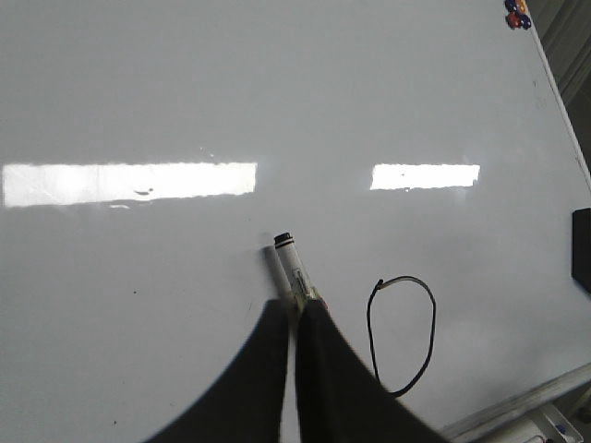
the marker at column 291, row 263 distance to camera (cm):
34
distance from camera to the spot at pixel column 391, row 319 (cm):
40
the spot at pixel column 26, row 370 camera range (cm):
23
the spot at pixel column 348, row 108 or the spot at pixel column 143, row 325 in front:
spot at pixel column 143, row 325
depth to the spot at pixel column 437, row 365 (cm):
42
the spot at pixel column 335, row 277 camera depth (cm):
37
measured distance the marker at column 291, row 263 to the spot at pixel column 143, row 325 (cm):
12
